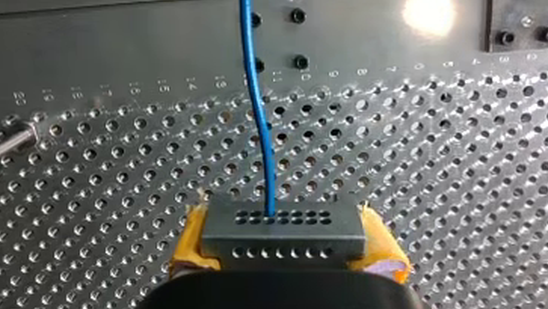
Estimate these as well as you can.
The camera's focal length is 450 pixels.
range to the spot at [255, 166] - 34.4 centimetres
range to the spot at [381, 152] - 34.0 centimetres
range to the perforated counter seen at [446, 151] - 34.5 centimetres
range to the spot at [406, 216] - 35.8 centimetres
